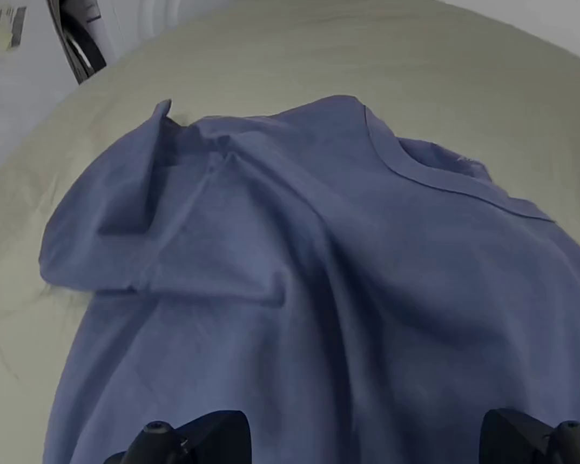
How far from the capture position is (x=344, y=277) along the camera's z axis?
0.545 feet

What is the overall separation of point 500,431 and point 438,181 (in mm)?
173

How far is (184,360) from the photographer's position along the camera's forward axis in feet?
0.52

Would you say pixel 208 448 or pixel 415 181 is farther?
pixel 415 181

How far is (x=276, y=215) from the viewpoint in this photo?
0.638 ft

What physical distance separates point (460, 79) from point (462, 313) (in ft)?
1.00

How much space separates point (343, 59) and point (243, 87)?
0.12 meters

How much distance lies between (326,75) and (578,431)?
0.35m

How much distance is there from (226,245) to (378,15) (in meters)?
0.52

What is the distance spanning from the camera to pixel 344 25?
0.42 m

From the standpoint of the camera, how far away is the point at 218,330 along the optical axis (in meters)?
0.16

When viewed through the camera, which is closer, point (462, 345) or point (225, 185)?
point (462, 345)

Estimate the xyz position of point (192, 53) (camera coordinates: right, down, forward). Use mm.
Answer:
(-156, -262, 404)

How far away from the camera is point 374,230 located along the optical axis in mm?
174

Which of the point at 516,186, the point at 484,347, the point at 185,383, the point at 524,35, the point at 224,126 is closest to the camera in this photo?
the point at 484,347

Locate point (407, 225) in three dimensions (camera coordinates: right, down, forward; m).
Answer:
(0.071, -0.005, 0.176)

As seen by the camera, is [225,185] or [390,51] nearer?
[225,185]

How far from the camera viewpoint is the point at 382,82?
29.8 cm

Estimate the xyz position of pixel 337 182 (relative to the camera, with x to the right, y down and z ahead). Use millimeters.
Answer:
(31, -33, 203)

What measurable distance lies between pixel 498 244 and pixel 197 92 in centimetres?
33.0

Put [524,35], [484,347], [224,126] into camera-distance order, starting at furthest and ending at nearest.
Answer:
[524,35]
[224,126]
[484,347]

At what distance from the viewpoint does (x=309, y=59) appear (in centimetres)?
34.4

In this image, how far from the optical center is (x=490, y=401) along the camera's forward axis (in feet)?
0.37
